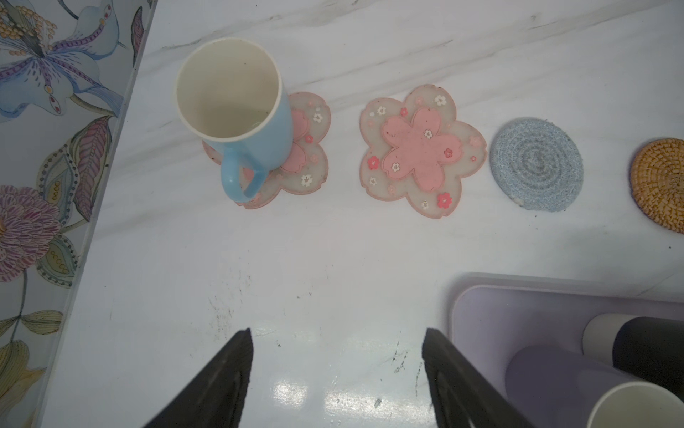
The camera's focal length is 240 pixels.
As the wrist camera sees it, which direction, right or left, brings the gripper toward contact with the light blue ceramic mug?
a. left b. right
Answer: a.
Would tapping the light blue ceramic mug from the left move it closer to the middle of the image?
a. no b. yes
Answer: b.
